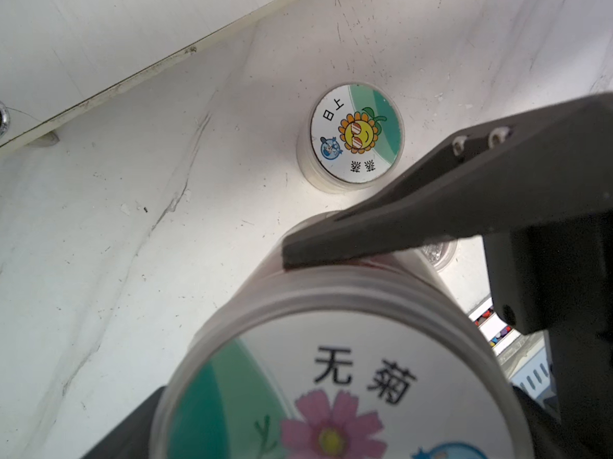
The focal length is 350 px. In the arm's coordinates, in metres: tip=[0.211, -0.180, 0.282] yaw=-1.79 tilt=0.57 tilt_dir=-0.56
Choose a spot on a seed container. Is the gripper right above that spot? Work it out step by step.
Seed container: pixel (336, 413)
Spot straight below the gripper: (341, 406)
Error right in the image: about -0.007 m
Error up in the image: about 0.011 m
Image right, in the arm's axes = (cos(yaw), sin(yaw)) = (cos(-1.79), sin(-1.79)) = (-0.217, -0.976)
Image up, in the arm's axes = (-sin(yaw), cos(yaw)) = (0.976, -0.217)
Move = error right * image right + error up * image up = -0.007 * (-0.217, -0.976) + 0.011 * (0.976, -0.217) = (0.012, 0.004) m
New position = tip + move = (0.211, -0.180) + (0.012, 0.004) = (0.223, -0.176) m
Length of the move = sqrt(0.012^2 + 0.004^2) = 0.013 m
Lined up (within 0.02 m)? 0.013 < 0.02, so yes
